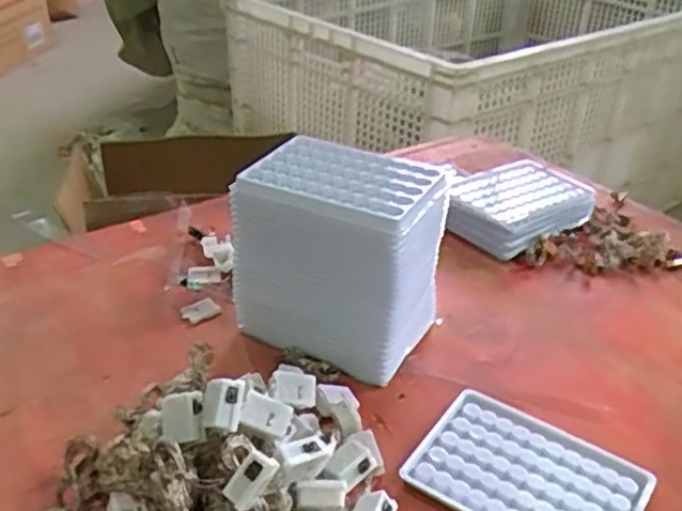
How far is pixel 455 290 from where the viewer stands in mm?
618

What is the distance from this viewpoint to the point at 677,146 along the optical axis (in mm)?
1745

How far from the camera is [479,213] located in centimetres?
66.3

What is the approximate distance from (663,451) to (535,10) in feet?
6.343

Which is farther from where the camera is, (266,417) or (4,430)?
(4,430)

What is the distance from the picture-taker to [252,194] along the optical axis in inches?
19.30

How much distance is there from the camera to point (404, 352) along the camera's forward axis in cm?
52.1

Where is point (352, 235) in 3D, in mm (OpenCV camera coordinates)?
(7, -13, 465)

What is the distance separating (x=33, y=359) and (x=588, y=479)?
0.388 m

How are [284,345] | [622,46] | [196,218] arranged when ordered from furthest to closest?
[622,46] → [196,218] → [284,345]

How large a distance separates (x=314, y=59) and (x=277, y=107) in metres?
0.239

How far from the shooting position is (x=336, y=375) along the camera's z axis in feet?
1.674

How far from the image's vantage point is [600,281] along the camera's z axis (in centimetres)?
63.7

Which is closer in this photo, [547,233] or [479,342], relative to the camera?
[479,342]

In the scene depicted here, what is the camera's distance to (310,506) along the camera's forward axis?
37.5 cm

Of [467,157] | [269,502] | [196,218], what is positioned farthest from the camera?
[467,157]

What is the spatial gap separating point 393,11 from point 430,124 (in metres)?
0.845

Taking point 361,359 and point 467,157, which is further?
point 467,157

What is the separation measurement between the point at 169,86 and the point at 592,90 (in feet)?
4.636

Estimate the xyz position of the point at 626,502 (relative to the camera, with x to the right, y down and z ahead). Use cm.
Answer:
(16.9, 14.6, 42.5)

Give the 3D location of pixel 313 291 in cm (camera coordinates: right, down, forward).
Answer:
(-1.9, 2.5, 50.9)

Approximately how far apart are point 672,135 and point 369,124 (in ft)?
2.648

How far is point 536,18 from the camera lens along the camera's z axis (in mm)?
2183
